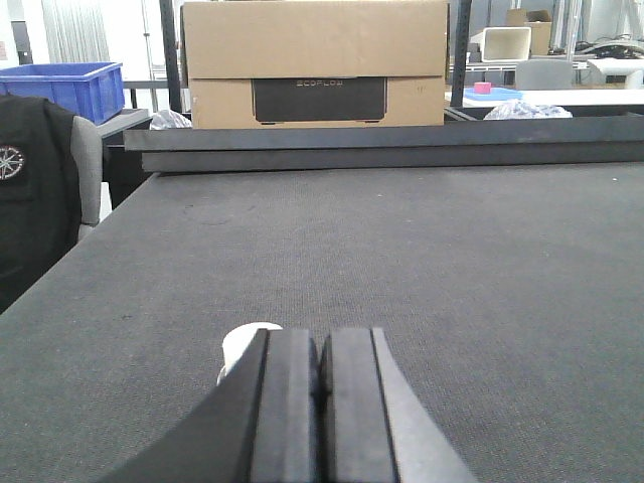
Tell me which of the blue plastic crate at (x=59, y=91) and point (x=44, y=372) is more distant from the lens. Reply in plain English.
That would be the blue plastic crate at (x=59, y=91).

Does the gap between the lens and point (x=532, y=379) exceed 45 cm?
nope

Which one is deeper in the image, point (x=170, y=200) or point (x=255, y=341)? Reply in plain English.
Point (x=170, y=200), it's more distant.

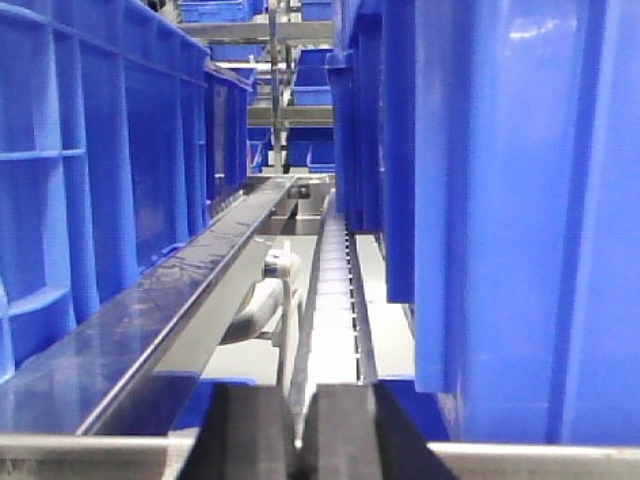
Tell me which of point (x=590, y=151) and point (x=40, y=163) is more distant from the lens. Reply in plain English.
That would be point (x=40, y=163).

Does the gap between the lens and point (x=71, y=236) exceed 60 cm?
nope

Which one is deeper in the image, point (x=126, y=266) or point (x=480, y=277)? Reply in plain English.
Point (x=126, y=266), it's more distant.

